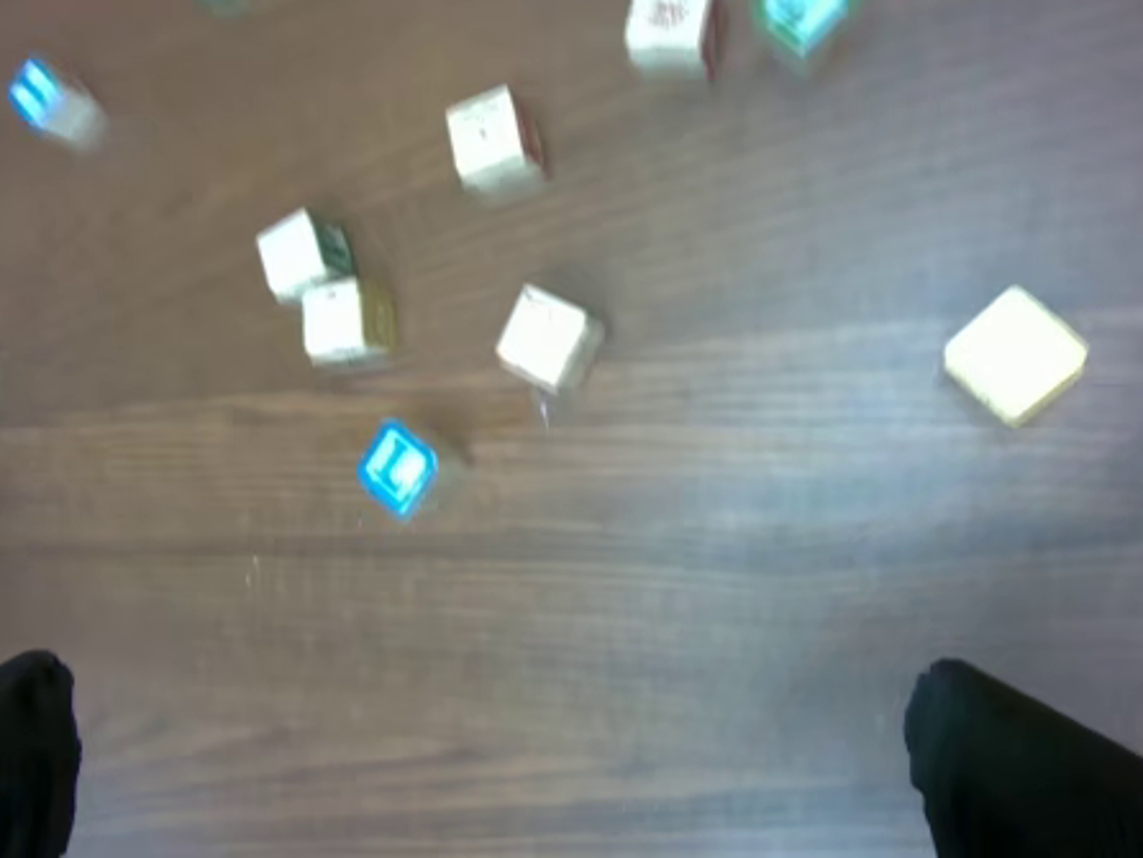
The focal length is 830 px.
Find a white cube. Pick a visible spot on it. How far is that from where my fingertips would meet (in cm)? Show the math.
Where the fingertips would meet: pixel (511, 698), depth ≈ 9.5 cm
White cube: pixel (1018, 354), depth ≈ 25.8 cm
Forward = object depth - fingertip depth = 25.8 - 9.5 = 16.3 cm
Right of the fingertips ≈ 15.8 cm
Down from the fingertips ≈ -4.7 cm
Distance = √(forward² + right² + down²) = √(16.3² + 15.8² + (-4.7)²) = 23.2 cm
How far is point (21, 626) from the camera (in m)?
0.490
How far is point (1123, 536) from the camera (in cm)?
26.6
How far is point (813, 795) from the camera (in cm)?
29.8
